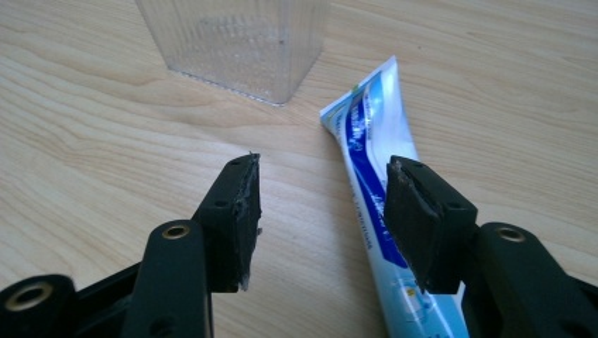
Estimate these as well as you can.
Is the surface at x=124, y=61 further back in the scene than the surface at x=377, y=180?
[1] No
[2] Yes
2
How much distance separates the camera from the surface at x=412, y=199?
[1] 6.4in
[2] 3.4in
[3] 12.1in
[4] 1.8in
2
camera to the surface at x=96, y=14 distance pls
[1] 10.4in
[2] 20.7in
1
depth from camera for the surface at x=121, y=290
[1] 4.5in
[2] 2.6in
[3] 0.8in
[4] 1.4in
2
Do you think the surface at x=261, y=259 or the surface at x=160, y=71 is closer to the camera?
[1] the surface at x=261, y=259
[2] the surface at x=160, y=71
1
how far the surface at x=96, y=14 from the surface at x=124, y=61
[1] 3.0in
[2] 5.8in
1
